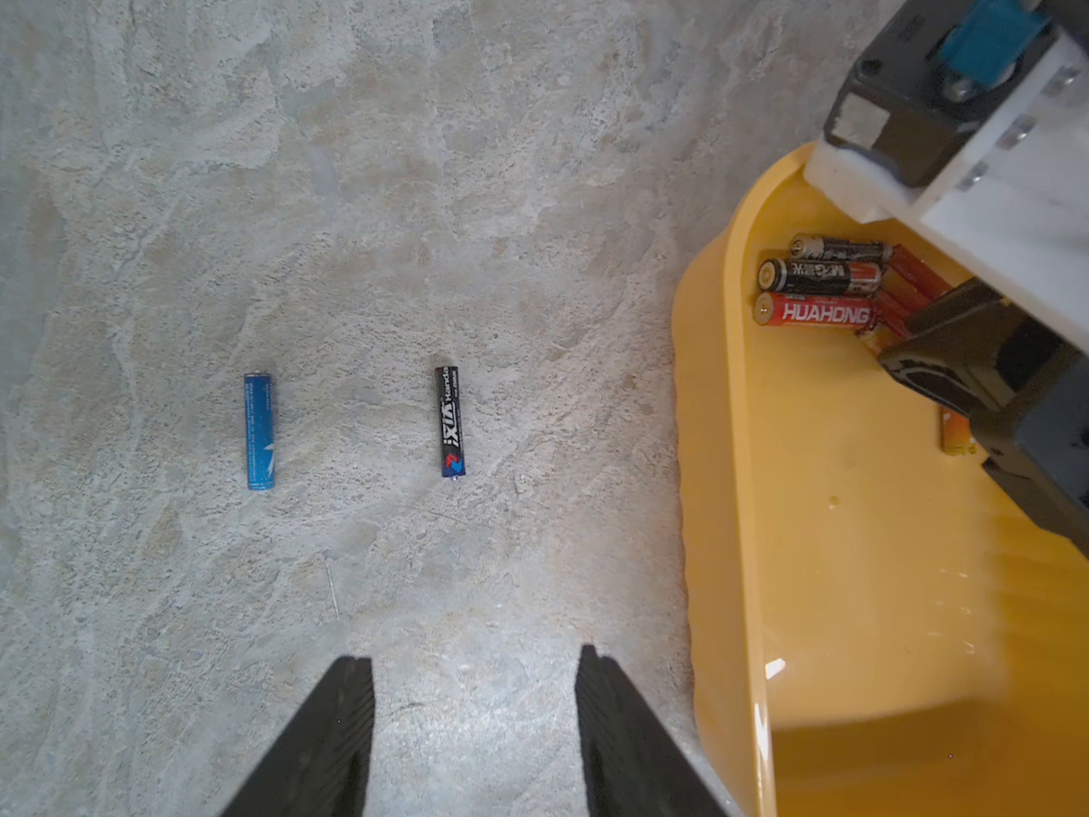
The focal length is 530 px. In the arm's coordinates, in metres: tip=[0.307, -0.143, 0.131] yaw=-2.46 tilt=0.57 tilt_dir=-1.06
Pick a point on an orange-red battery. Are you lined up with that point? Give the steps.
Orange-red battery: pixel (778, 309)
Going straight down, the gripper lands at: (452, 533)
Gap right in the image ≈ 0.138 m
Gap up in the image ≈ 0.086 m
Image right, in the arm's axes = (cos(yaw), sin(yaw)) = (cos(-2.46), sin(-2.46)) = (-0.777, -0.630)
Image up, in the arm's axes = (-sin(yaw), cos(yaw)) = (0.630, -0.777)
Move = gap right × image right + gap up × image up = 0.138 × (-0.777, -0.630) + 0.086 × (0.630, -0.777) = (-0.053, -0.154) m
Target = tip + move = (0.307, -0.143) + (-0.053, -0.154) = (0.254, -0.297) m
Length of the move = √((-0.053)² + (-0.154)²) = 0.163 m
Lined up (within 0.02 m)? 0.163 ≥ 0.02, so no
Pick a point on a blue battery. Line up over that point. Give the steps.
Blue battery: pixel (257, 381)
Going straight down, the gripper lands at: (452, 533)
Gap right in the image ≈ -0.076 m
Gap up in the image ≈ 0.058 m
Image right, in the arm's axes = (cos(yaw), sin(yaw)) = (cos(-2.46), sin(-2.46)) = (-0.777, -0.630)
Image up, in the arm's axes = (-sin(yaw), cos(yaw)) = (0.630, -0.777)
Move = gap right × image right + gap up × image up = -0.076 × (-0.777, -0.630) + 0.058 × (0.630, -0.777) = (0.096, 0.003) m
Target = tip + move = (0.307, -0.143) + (0.096, 0.003) = (0.403, -0.140) m
Length of the move = √(0.096² + 0.003²) = 0.096 m
Lined up before the move (within 0.02 m)? 0.096 ≥ 0.02, so no
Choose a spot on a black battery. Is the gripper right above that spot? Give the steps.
Black battery: pixel (449, 414)
Going straight down, the gripper lands at: (452, 533)
Gap right in the image ≈ -0.001 m
Gap up in the image ≈ 0.045 m
Image right, in the arm's axes = (cos(yaw), sin(yaw)) = (cos(-2.46), sin(-2.46)) = (-0.777, -0.630)
Image up, in the arm's axes = (-sin(yaw), cos(yaw)) = (0.630, -0.777)
Move = gap right × image right + gap up × image up = -0.001 × (-0.777, -0.630) + 0.045 × (0.630, -0.777) = (0.029, -0.034) m
Target = tip + move = (0.307, -0.143) + (0.029, -0.034) = (0.336, -0.177) m
Length of the move = √(0.029² + (-0.034)²) = 0.045 m
Lined up (within 0.02 m)? 0.045 ≥ 0.02, so no
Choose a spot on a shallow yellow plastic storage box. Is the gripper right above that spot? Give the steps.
Shallow yellow plastic storage box: pixel (930, 672)
Going straight down, the gripper lands at: (452, 533)
Gap right in the image ≈ 0.207 m
Gap up in the image ≈ -0.060 m
Image right, in the arm's axes = (cos(yaw), sin(yaw)) = (cos(-2.46), sin(-2.46)) = (-0.777, -0.630)
Image up, in the arm's axes = (-sin(yaw), cos(yaw)) = (0.630, -0.777)
Move = gap right × image right + gap up × image up = 0.207 × (-0.777, -0.630) + (-0.060) × (0.630, -0.777) = (-0.199, -0.084) m
Target = tip + move = (0.307, -0.143) + (-0.199, -0.084) = (0.108, -0.227) m
Length of the move = √((-0.199)² + (-0.084)²) = 0.216 m
Lined up (within 0.02 m)? 0.216 ≥ 0.02, so no
